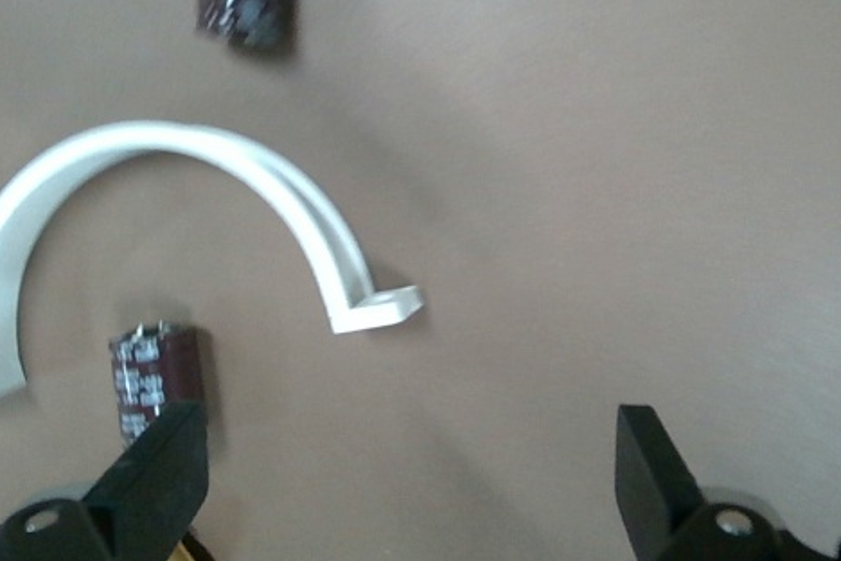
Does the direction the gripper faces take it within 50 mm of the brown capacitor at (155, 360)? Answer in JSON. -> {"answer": false}
